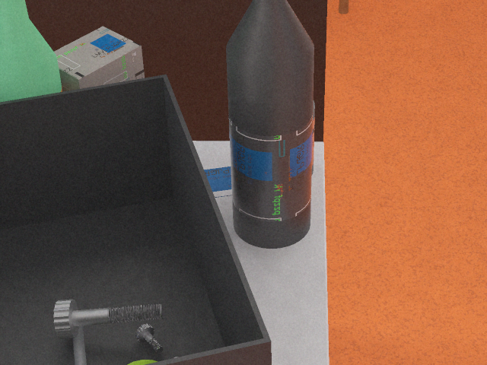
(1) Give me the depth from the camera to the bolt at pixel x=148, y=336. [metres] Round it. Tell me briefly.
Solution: Its depth is about 1.03m.
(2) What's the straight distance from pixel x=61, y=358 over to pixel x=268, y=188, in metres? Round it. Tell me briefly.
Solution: The distance is about 0.27m.
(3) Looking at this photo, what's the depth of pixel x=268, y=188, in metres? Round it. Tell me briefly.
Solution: Roughly 1.10m.
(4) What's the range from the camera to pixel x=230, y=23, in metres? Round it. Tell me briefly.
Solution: 1.60m.
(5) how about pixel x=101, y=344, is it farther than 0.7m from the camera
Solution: Yes
